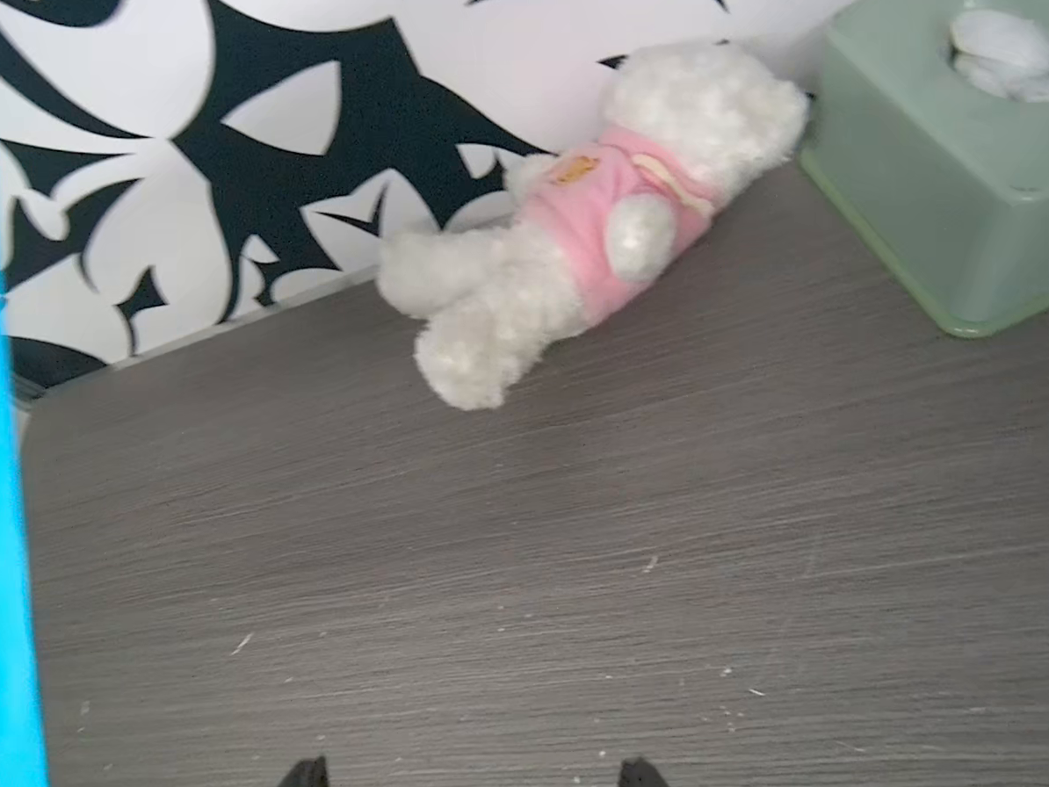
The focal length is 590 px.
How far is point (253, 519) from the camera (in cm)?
55.0
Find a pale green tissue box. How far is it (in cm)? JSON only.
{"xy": [1002, 199], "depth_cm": 28.8}
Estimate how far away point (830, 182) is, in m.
0.418
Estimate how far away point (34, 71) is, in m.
0.457
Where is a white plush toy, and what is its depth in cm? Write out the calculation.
Location: (510, 287)
Opposite edges: (415, 344), (764, 65)
Size in pixels = √((764 - 415)² + (344 - 65)²) = 447 px
Real size ≈ 27.2 cm
Distance from the camera = focal length · real size / size in pixels = 590 · 27.2 / 447 = 35.9 cm
